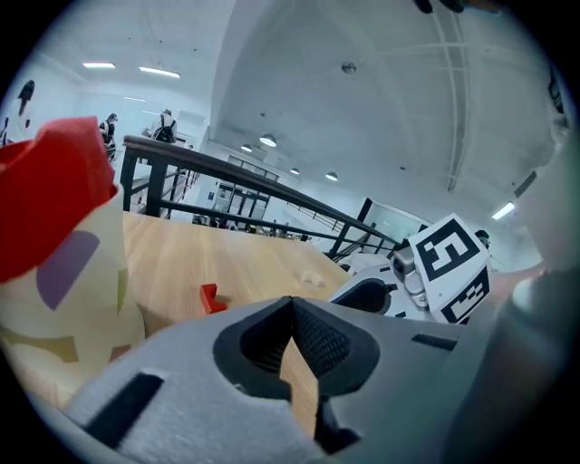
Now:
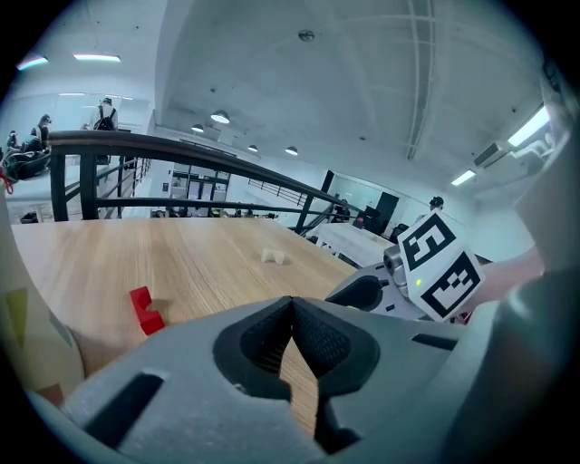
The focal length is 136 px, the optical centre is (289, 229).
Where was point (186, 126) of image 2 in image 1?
[236, 144]
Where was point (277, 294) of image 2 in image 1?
hidden
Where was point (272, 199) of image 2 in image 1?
[308, 222]
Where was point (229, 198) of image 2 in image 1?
[267, 215]
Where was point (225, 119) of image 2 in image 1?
[272, 142]
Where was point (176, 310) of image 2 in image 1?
[234, 306]
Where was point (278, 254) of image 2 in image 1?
[315, 276]
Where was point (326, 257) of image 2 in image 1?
hidden
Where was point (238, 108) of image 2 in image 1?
[285, 133]
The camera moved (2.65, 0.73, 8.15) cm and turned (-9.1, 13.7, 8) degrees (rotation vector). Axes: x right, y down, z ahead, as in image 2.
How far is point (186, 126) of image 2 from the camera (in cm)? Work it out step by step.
Match in image 1: (236, 144)
Lens distortion: too large to triangulate
Estimated depth ≈ 408.6 cm
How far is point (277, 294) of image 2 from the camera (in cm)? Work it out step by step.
Match in image 1: hidden, so can't triangulate
Estimated depth ≈ 27.6 cm
